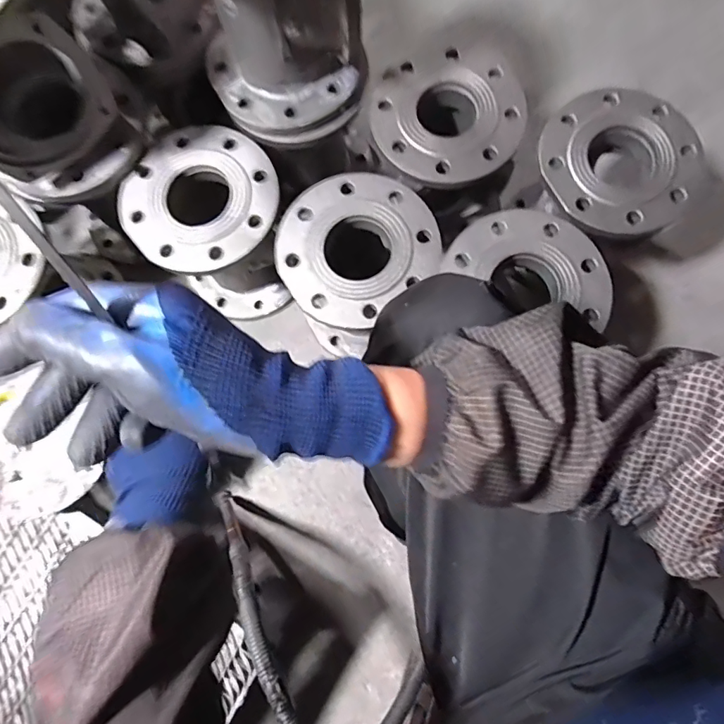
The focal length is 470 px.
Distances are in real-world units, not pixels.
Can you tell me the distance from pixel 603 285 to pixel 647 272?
0.987 ft

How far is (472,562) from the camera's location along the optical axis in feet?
1.159

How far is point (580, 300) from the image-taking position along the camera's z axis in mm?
560

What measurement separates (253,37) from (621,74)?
81.9 centimetres

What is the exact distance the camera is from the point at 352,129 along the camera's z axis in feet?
2.679

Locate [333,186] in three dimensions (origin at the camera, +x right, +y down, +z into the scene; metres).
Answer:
(-0.036, -0.218, 0.590)

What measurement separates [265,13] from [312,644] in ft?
2.605

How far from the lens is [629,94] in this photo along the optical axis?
60.9 cm

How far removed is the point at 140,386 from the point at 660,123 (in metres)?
0.692

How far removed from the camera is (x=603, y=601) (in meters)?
0.337

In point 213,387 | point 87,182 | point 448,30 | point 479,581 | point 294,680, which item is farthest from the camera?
point 448,30

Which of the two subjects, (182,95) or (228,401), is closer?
(228,401)

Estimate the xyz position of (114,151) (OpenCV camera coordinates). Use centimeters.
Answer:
(-30.5, -25.9, 58.3)

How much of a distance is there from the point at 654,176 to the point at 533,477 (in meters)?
0.547

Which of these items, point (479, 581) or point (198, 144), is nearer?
point (479, 581)

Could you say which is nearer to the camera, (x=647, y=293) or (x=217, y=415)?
(x=217, y=415)

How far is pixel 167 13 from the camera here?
0.615 meters

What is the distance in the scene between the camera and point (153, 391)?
0.193 meters

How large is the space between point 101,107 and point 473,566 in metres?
0.618

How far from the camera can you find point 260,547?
722 millimetres

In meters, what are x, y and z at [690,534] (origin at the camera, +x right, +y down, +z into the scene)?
(0.141, 0.074, 0.203)

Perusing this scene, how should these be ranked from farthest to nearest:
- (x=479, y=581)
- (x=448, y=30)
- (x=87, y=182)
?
(x=448, y=30) > (x=87, y=182) > (x=479, y=581)

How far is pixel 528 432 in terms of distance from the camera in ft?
0.754
